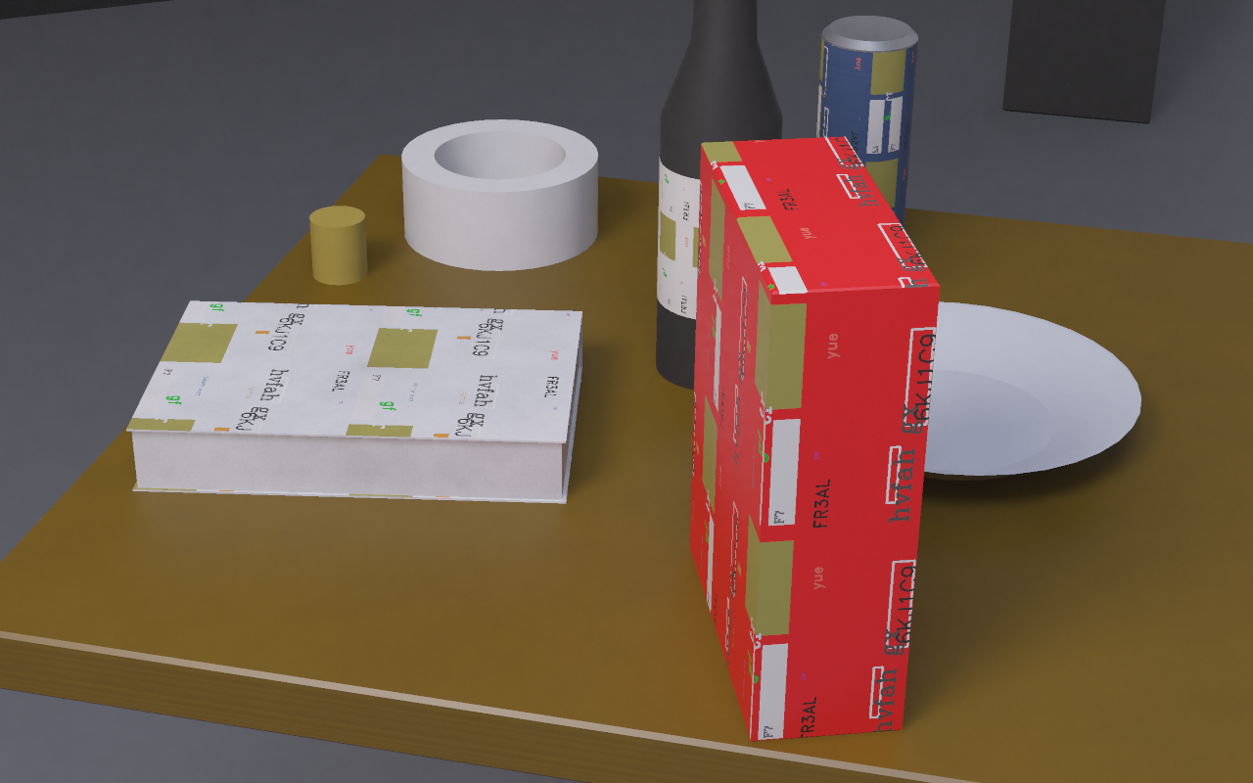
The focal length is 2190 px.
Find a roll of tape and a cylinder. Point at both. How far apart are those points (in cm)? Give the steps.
Roll of tape: pixel (500, 207), depth ≈ 122.3 cm
Cylinder: pixel (339, 245), depth ≈ 121.0 cm
Gap across the image ≈ 9.1 cm
Depth gap = 122.3 - 121.0 = 1.3 cm
Distance = sqrt(gap across the image^2 + depth gap^2) = sqrt(9.1^2 + 1.3^2) = 9.2 cm
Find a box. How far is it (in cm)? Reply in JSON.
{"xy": [809, 433], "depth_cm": 79.2}
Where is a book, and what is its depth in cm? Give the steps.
Position in the image: (363, 402)
Edge pixels: (143, 395), (576, 407)
Span in pixels = sqrt((576 - 143)^2 + (407 - 395)^2) = 433 px
Actual span ≈ 20.5 cm
Depth = focal length * actual span / span in pixels = 2190 * 20.5 / 433 = 103.7 cm
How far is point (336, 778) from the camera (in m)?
1.948
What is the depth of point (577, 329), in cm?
110.1
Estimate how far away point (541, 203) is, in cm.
122.8
